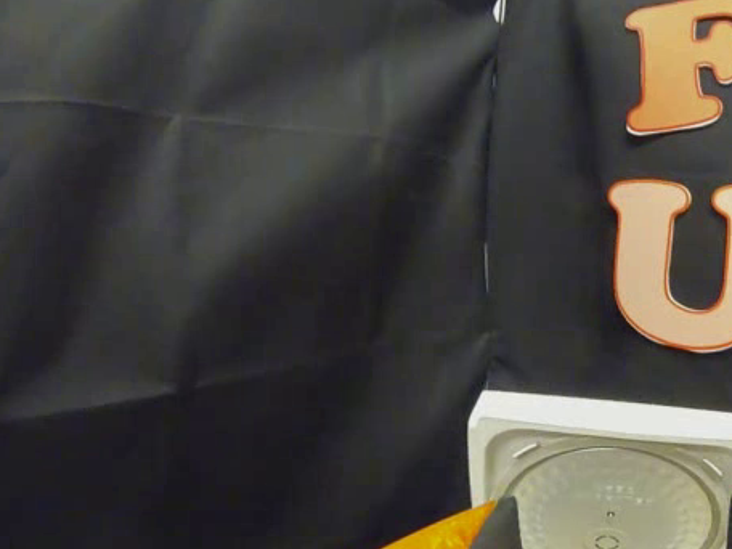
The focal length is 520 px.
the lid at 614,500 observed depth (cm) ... 33.7
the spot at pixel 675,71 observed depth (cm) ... 73.2
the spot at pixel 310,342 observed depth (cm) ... 83.9
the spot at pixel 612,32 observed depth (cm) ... 85.5
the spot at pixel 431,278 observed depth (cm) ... 99.4
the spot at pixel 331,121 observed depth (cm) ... 85.4
